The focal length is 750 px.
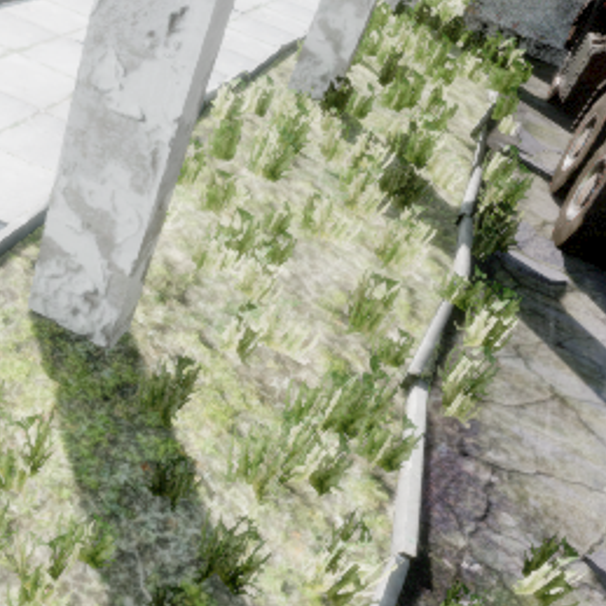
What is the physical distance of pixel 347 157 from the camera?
8.02 m

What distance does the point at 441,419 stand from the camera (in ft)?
17.1

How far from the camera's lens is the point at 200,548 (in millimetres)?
3605

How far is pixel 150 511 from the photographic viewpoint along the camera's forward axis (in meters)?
3.68

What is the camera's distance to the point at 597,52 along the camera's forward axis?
32.3ft

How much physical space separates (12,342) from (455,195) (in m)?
5.61

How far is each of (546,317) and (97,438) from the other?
14.4ft

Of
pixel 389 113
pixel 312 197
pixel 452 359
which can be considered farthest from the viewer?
pixel 389 113

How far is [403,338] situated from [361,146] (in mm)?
2957

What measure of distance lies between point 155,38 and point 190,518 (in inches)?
92.9

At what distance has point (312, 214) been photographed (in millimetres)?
6573

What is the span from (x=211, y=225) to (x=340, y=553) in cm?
315

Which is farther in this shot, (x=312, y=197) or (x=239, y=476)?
(x=312, y=197)

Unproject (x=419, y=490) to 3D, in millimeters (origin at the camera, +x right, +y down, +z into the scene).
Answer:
(585, 1008, 4380)

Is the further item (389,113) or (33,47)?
(389,113)

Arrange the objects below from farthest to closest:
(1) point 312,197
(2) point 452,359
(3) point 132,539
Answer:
(1) point 312,197 → (2) point 452,359 → (3) point 132,539

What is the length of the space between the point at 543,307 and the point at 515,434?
1982mm

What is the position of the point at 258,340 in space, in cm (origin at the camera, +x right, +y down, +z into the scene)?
(-33, 24, 510)

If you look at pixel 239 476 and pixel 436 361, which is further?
pixel 436 361

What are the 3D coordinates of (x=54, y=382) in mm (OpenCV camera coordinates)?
(-1411, 449, 4070)

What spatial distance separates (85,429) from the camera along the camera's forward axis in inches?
154

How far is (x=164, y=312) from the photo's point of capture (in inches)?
196

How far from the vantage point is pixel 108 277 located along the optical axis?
420 cm
